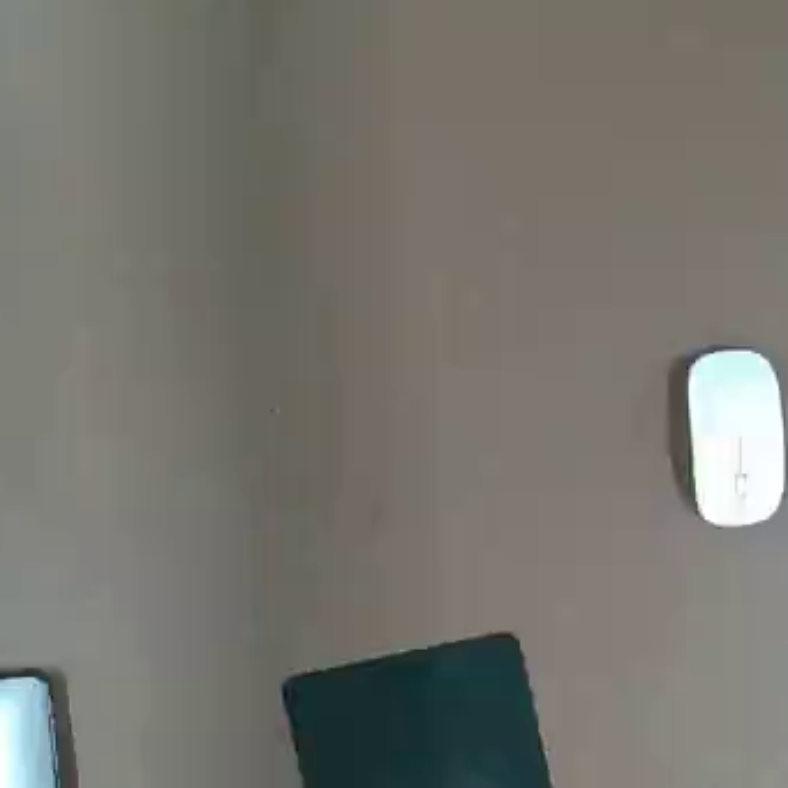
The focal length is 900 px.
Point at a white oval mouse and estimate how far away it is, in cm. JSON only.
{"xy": [738, 456], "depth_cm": 56.0}
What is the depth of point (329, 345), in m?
0.592
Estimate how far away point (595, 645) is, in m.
0.598
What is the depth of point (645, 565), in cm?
59.5
